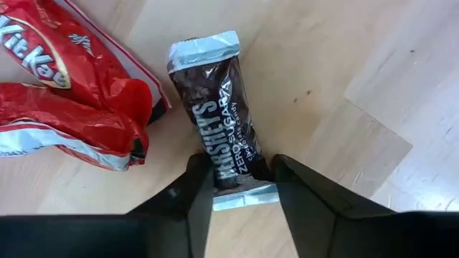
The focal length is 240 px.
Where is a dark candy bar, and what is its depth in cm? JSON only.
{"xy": [219, 115], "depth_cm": 8.6}
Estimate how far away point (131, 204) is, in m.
0.112
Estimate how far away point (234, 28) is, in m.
0.096
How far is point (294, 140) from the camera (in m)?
0.106
